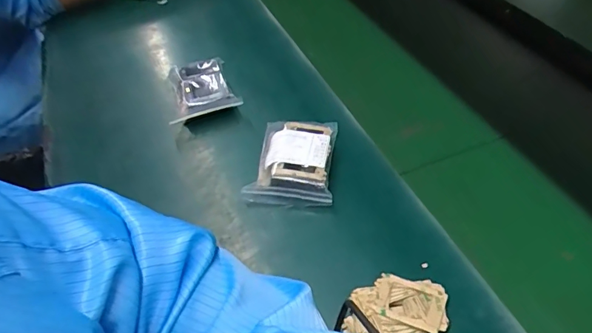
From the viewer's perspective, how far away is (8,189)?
0.798 ft

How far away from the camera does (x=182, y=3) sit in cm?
79.1

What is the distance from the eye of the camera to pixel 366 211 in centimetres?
43.3

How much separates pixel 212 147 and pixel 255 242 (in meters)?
0.150

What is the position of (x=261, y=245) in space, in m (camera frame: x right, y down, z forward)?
(-0.033, 0.076, 0.425)

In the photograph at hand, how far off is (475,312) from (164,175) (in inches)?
14.56

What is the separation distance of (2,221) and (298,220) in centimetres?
27.0

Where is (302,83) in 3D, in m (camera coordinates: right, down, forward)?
(0.009, -0.102, 0.550)

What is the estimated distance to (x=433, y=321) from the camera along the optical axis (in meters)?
0.346

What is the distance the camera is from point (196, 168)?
0.510m

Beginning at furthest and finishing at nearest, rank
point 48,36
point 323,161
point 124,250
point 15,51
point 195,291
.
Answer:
1. point 15,51
2. point 48,36
3. point 323,161
4. point 195,291
5. point 124,250

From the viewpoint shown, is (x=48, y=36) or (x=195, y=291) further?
(x=48, y=36)

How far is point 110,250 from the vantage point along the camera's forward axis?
9.96 inches

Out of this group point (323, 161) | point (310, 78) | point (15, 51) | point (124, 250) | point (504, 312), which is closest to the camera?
point (124, 250)

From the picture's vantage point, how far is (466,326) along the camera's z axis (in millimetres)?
348

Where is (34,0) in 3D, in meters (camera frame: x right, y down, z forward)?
(-0.507, -0.322, 0.863)

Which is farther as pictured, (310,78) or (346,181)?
(310,78)

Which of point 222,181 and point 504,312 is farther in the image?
point 222,181

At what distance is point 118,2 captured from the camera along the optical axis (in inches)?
33.57

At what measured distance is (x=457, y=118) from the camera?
1108mm

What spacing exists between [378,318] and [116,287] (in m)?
0.203

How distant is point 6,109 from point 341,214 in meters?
0.869

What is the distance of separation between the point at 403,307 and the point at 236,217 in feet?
0.597
